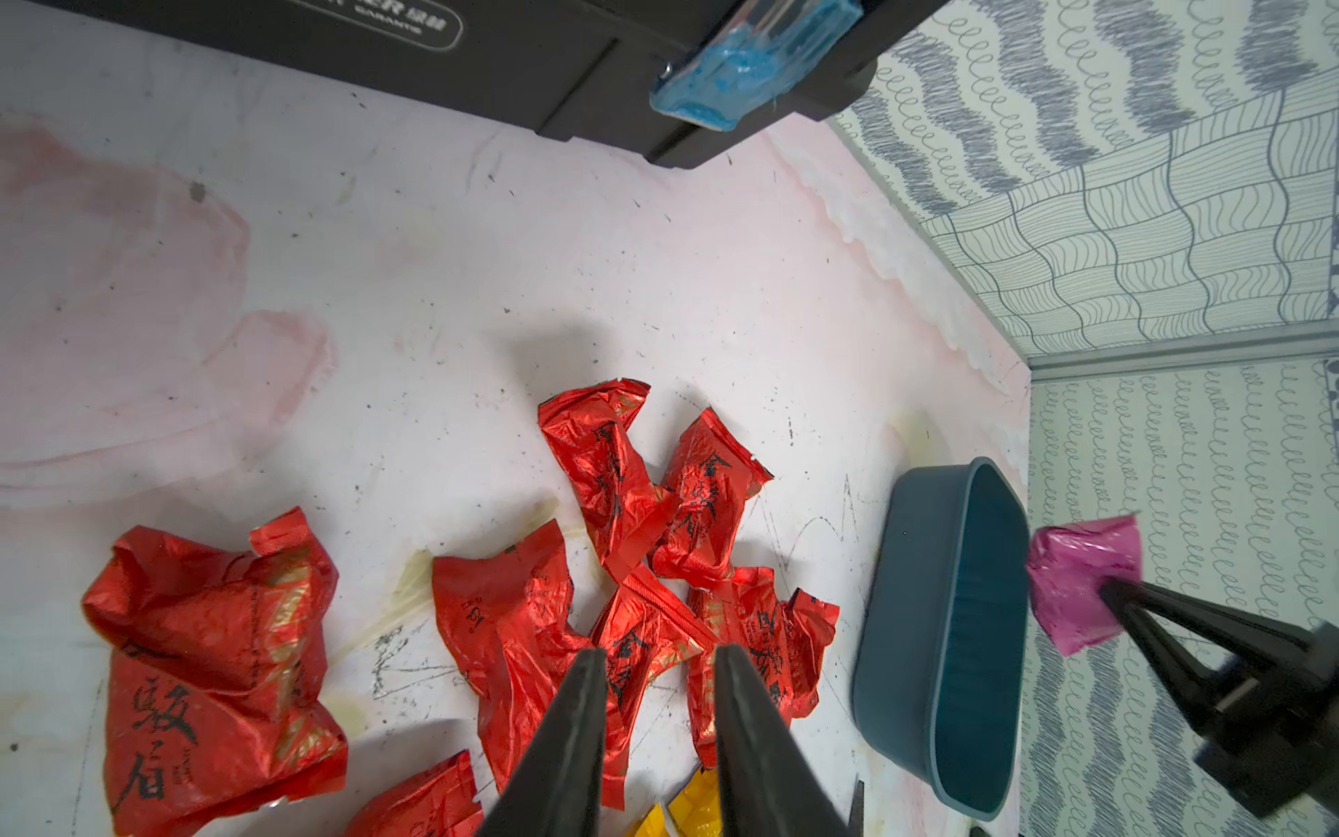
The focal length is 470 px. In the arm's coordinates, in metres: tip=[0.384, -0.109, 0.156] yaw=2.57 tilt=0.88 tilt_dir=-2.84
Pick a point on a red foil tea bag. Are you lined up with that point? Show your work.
Red foil tea bag: pixel (504, 600)
Where the gripper would land if lowered straight down: (485, 586)
Error right in the image ≈ 0.005 m
Error up in the image ≈ -0.005 m
Image right, in the arm's axes = (cos(yaw), sin(yaw)) = (cos(2.57), sin(2.57)) = (-0.841, 0.541)
Image up, in the arm's axes = (-sin(yaw), cos(yaw)) = (-0.541, -0.841)
Move = error right × image right + error up × image up = 0.005 × (-0.841, 0.541) + (-0.005) × (-0.541, -0.841) = (-0.001, 0.007) m
Target = tip + move = (0.384, -0.109) + (-0.001, 0.007) = (0.383, -0.102) m
Length of the move = √((-0.001)² + 0.007²) = 0.007 m
Lined up (within 0.02 m)? 0.007 < 0.02, so yes
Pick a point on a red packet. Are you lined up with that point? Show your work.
Red packet: pixel (630, 507)
Where the gripper would land if lowered straight down: (485, 586)
Error right in the image ≈ 0.070 m
Error up in the image ≈ 0.027 m
Image right, in the arm's axes = (cos(yaw), sin(yaw)) = (cos(2.57), sin(2.57)) = (-0.841, 0.541)
Image up, in the arm's axes = (-sin(yaw), cos(yaw)) = (-0.541, -0.841)
Move = error right × image right + error up × image up = 0.070 × (-0.841, 0.541) + 0.027 × (-0.541, -0.841) = (-0.073, 0.015) m
Target = tip + move = (0.384, -0.109) + (-0.073, 0.015) = (0.311, -0.094) m
Length of the move = √((-0.073)² + 0.015²) = 0.075 m
Lined up (within 0.02 m)? 0.075 ≥ 0.02, so no
